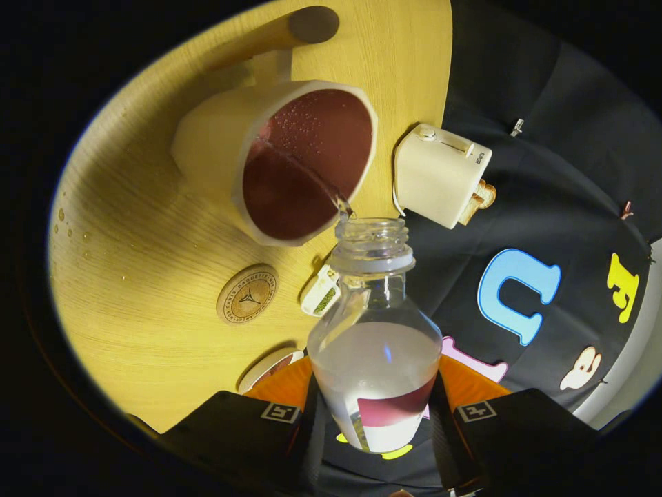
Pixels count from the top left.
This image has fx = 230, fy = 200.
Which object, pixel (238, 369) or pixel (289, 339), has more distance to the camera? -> pixel (289, 339)
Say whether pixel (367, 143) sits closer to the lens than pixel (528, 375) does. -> yes
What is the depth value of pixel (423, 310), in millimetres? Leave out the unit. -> 595
